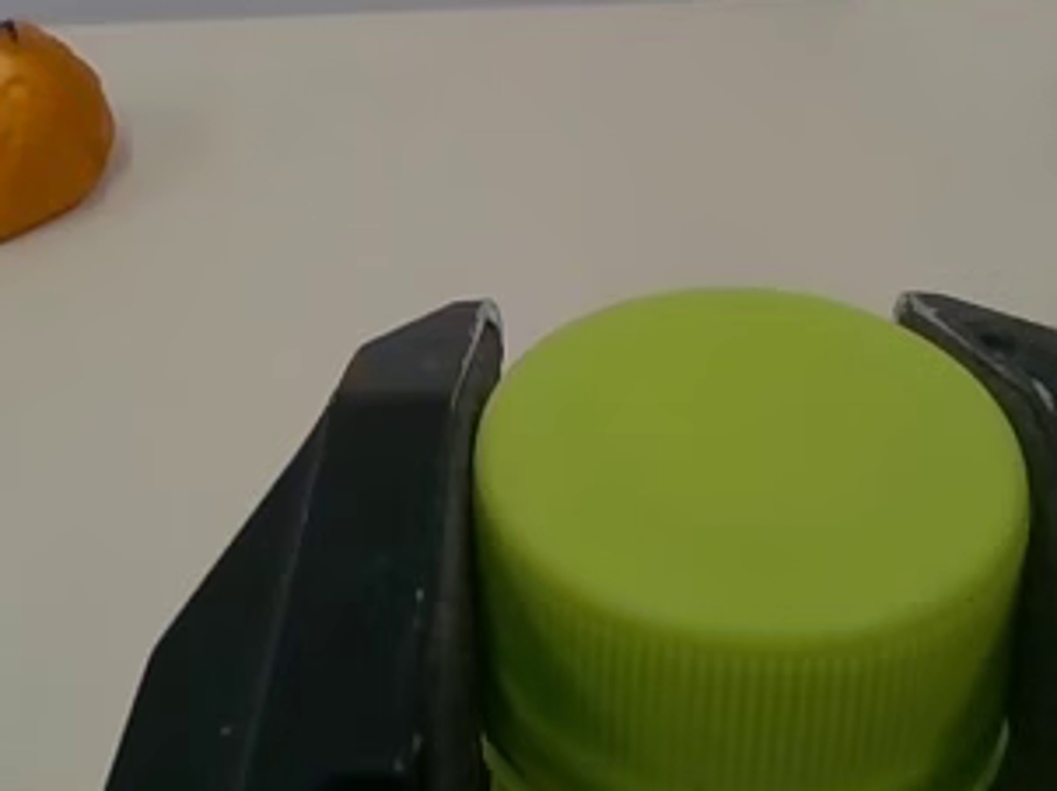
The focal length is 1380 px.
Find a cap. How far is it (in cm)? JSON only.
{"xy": [757, 509], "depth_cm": 7.2}
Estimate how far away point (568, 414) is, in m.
0.079
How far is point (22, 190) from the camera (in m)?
0.371
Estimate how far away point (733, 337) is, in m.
0.085
